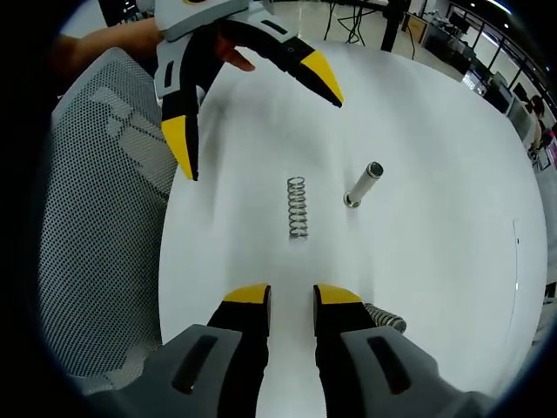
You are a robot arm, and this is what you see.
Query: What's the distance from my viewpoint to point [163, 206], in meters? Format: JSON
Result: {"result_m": 0.198}
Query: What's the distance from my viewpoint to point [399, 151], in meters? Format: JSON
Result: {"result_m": 0.182}
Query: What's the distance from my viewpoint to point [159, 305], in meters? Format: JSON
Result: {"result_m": 0.135}
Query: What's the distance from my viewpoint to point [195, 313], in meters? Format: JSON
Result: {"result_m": 0.133}
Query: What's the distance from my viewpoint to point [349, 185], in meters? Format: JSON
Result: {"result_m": 0.169}
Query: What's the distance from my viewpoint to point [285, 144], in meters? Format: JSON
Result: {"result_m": 0.189}
